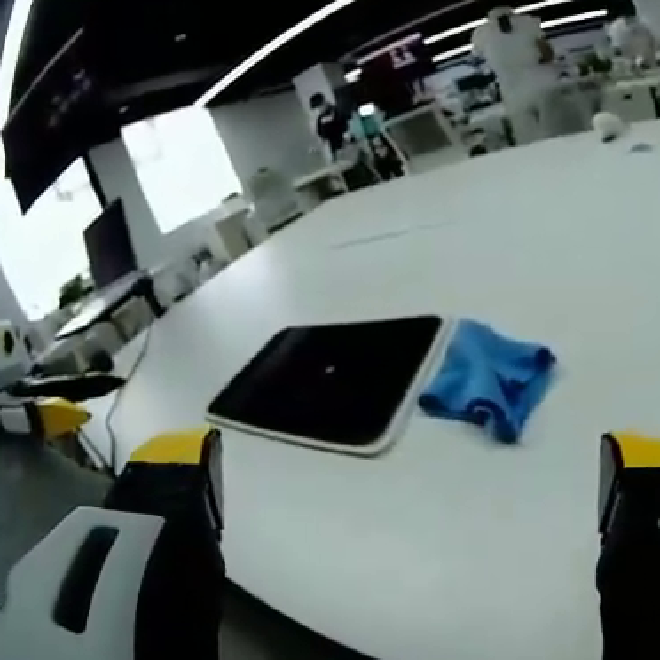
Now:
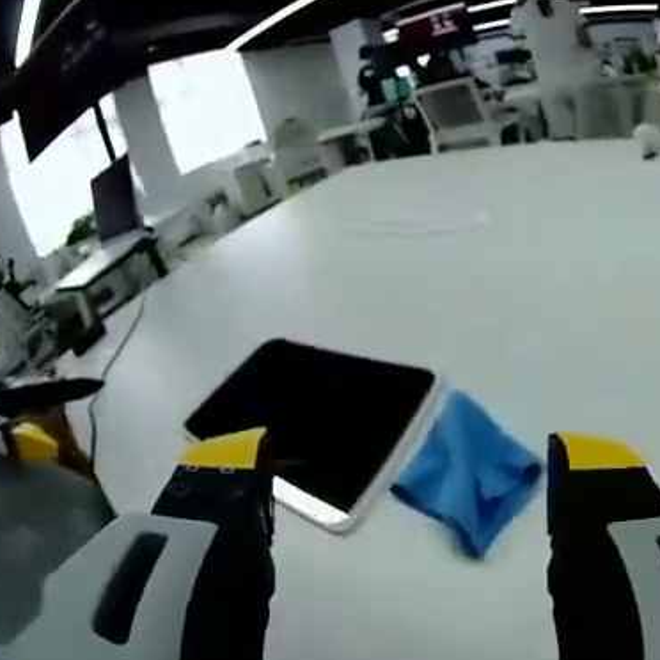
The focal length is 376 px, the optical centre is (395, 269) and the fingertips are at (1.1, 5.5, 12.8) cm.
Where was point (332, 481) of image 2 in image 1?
[359, 419]
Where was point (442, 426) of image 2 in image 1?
[457, 346]
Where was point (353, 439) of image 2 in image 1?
[374, 380]
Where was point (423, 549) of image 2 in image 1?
[456, 446]
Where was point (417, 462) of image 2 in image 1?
[441, 377]
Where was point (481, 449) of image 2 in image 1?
[497, 352]
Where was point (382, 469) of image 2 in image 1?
[405, 397]
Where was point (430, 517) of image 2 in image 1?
[459, 420]
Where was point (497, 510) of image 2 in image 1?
[522, 392]
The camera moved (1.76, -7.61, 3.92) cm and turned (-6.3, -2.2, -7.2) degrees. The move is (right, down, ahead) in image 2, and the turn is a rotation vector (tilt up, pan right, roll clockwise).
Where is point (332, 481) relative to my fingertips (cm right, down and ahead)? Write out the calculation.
Same point in image 1: (359, 419)
Lens distortion: too large to triangulate
Depth by eye ≈ 23.4 cm
Right of the camera ≈ -4.5 cm
Down from the camera ≈ 15.1 cm
From the fingertips = (right, down, depth) − fingertips = (-4.5, 15.1, 23.4) − (1.1, 5.5, 12.8) = (-5.6, 9.6, 10.6) cm
If I closed now, would that point be between the fingertips? no
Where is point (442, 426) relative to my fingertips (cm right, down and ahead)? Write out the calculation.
Same point in image 1: (457, 346)
Lens distortion: too large to triangulate
Depth by eye ≈ 24.6 cm
Right of the camera ≈ 3.3 cm
Down from the camera ≈ 11.0 cm
From the fingertips = (right, down, depth) − fingertips = (3.3, 11.0, 24.6) − (1.1, 5.5, 12.8) = (2.2, 5.5, 11.8) cm
If I closed now, would that point be between the fingertips? no
